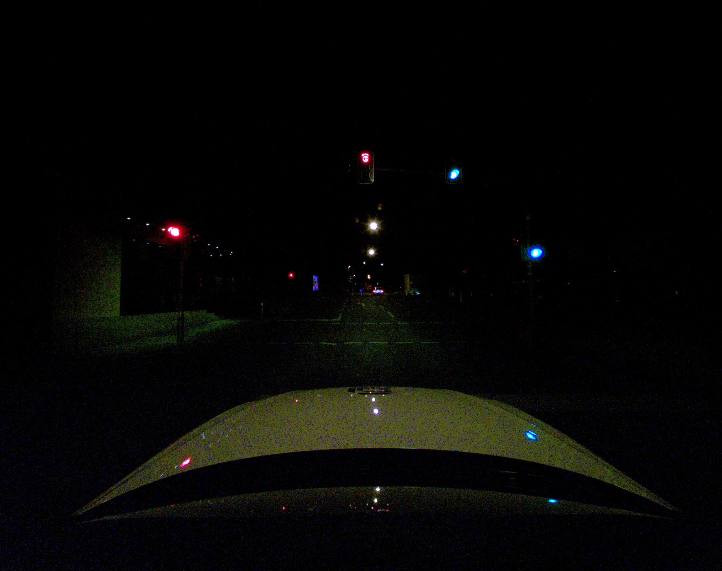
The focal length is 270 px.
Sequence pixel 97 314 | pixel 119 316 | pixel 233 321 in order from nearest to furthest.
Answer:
pixel 97 314 < pixel 119 316 < pixel 233 321

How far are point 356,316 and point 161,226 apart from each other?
8816mm

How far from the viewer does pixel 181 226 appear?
7.98m

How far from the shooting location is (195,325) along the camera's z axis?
1029 centimetres

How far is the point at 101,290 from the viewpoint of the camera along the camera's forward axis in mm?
6817

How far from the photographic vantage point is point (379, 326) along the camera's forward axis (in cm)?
1050

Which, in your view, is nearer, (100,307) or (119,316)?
(100,307)

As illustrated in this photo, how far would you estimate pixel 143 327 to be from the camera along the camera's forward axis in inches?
317

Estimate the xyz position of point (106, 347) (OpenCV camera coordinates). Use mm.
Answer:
(-6417, 1555, 6675)

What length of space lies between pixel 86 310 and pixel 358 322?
8195 millimetres

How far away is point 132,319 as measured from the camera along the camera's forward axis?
7.70 meters

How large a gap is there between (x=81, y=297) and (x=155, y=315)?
7.50 feet

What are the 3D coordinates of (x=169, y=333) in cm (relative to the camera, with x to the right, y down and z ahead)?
(-634, 158, 871)

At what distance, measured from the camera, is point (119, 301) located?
7.29 m

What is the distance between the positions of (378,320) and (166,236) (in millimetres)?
8456

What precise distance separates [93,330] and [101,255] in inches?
72.8

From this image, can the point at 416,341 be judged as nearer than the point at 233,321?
Yes

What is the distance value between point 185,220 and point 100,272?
310 centimetres

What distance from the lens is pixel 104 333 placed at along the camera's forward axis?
688cm

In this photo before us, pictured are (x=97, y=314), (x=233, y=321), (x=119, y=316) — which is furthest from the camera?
(x=233, y=321)

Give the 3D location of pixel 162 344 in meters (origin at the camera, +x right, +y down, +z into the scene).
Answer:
(-5.42, 1.59, 7.21)

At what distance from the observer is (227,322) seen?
11397 mm

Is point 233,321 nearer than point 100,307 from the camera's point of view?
No
